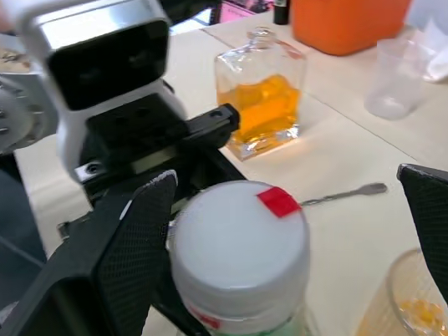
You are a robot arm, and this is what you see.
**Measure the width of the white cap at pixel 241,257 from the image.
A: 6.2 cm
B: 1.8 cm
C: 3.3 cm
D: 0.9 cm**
C: 3.3 cm

